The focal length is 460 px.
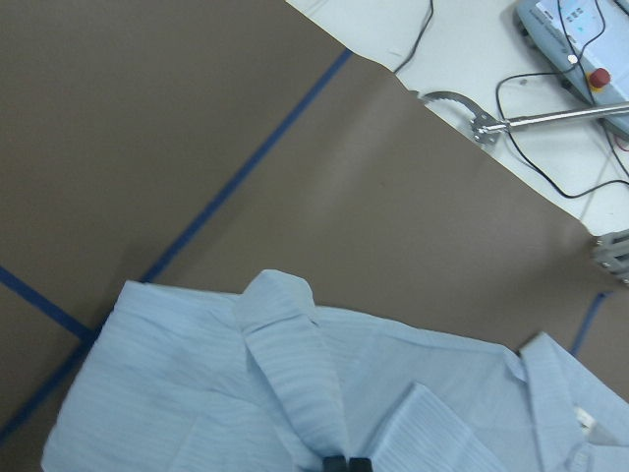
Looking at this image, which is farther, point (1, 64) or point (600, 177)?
point (600, 177)

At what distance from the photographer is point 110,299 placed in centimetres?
38.8

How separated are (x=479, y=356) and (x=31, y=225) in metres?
0.428

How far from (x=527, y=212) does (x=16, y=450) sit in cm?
56.1

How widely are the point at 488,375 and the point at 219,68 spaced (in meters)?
0.410

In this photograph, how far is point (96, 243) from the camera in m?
0.395

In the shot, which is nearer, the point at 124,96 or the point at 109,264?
the point at 109,264

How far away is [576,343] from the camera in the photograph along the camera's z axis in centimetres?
51.0

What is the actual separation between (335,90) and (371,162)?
89 mm

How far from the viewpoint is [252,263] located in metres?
0.436

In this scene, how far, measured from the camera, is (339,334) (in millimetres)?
416

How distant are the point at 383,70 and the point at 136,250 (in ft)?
1.134

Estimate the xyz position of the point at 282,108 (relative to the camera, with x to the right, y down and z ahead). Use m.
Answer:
(-0.034, -0.138, 0.484)

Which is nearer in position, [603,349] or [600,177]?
[603,349]

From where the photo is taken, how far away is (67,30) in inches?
16.93

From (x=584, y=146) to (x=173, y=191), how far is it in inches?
25.02

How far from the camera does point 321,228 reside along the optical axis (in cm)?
46.8

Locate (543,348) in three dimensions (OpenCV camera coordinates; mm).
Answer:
(240, 115, 479)

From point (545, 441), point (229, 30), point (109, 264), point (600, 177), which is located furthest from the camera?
point (600, 177)

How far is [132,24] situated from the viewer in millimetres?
452

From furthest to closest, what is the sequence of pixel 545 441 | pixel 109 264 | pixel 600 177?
1. pixel 600 177
2. pixel 545 441
3. pixel 109 264

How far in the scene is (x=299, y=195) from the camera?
46.9 centimetres

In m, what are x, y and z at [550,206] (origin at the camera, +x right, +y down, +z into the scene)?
(0.296, -0.040, 0.573)
